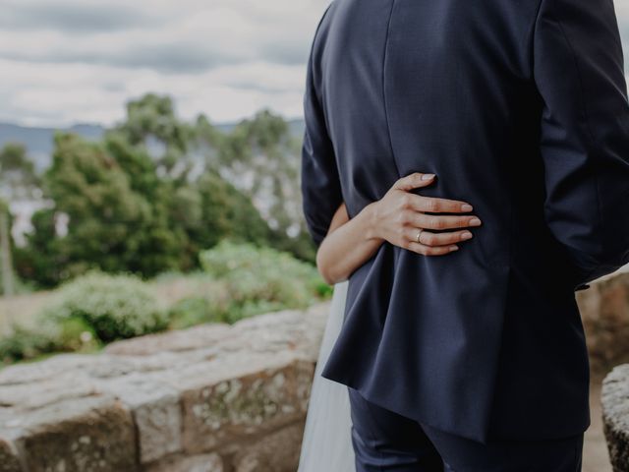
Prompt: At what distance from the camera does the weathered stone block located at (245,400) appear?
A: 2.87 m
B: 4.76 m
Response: A: 2.87 m

